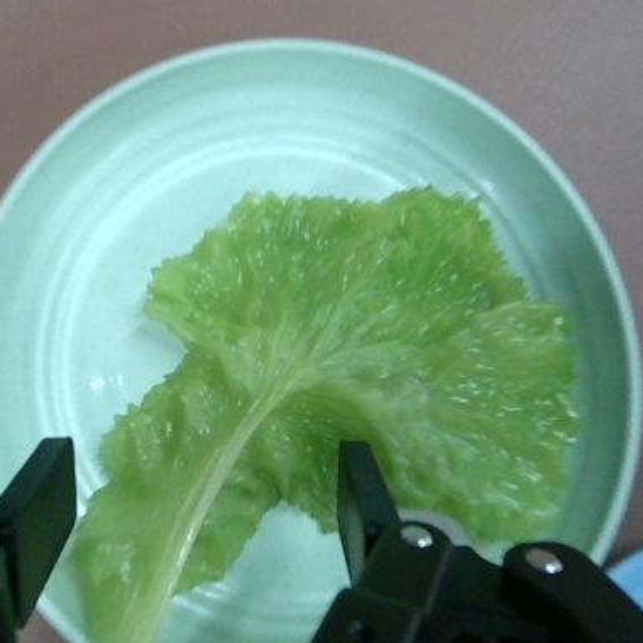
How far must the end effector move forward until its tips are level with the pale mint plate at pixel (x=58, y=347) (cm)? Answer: 3.8
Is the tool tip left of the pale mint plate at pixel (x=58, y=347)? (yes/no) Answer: No
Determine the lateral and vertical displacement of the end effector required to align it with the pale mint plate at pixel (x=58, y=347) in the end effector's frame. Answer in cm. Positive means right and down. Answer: -4.7, -2.8
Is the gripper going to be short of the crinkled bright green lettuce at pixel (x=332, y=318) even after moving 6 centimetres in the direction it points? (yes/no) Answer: No
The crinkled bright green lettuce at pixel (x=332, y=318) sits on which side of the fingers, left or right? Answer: right
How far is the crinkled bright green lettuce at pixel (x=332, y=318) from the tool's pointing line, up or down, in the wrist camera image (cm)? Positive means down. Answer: -3.8
